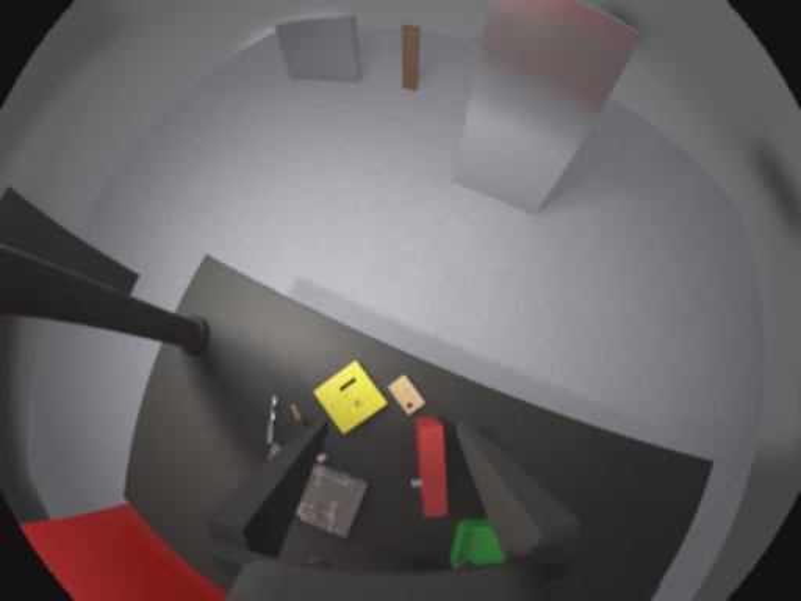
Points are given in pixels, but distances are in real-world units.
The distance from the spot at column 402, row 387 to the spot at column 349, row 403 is 10 centimetres.
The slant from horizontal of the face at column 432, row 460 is 0 degrees.
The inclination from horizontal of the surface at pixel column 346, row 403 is 2 degrees.
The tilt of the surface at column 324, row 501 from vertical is 90 degrees.
